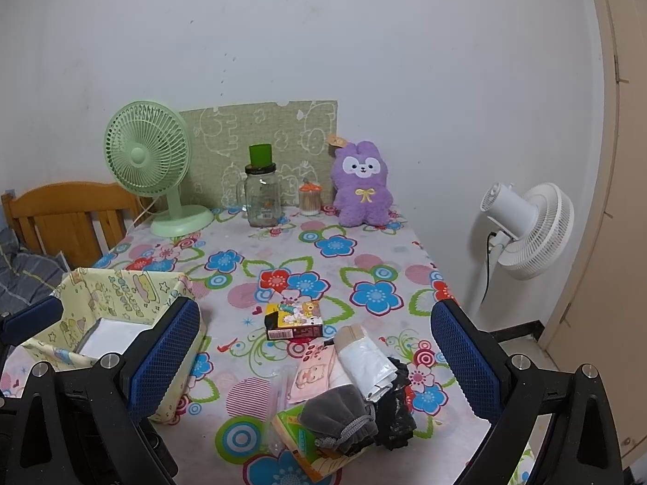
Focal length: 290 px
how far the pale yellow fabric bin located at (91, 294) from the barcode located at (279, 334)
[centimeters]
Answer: roughly 28.6 cm
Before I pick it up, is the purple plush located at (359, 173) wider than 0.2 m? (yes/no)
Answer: no
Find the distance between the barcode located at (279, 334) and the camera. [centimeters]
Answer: Maybe 33.3 cm.
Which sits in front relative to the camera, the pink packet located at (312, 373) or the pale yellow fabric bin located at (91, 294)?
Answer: The pink packet is nearer the lens.
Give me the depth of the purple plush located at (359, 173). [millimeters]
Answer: The purple plush located at (359, 173) sits about 648 mm away.
